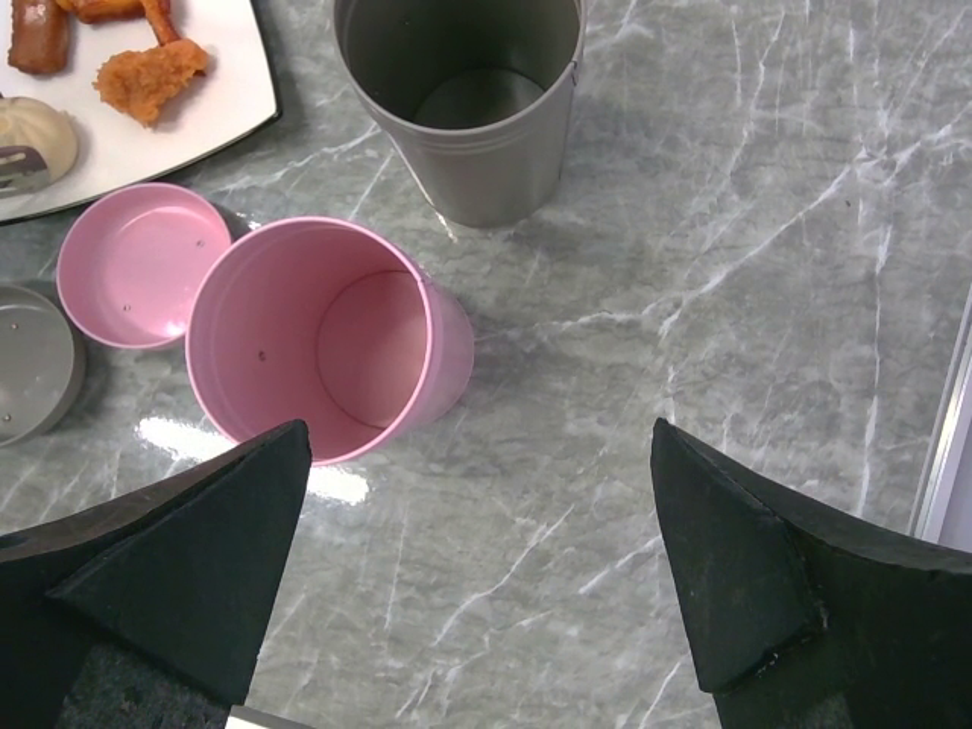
Is the TCP nearer the pink cup at (319, 327) or the white plate at (224, 105)? Answer in JSON.
=> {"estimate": "pink cup"}
how far the grey cup at (467, 82) from gripper fingers
(in millimeters) Answer in JSON.
=> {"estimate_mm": 310}
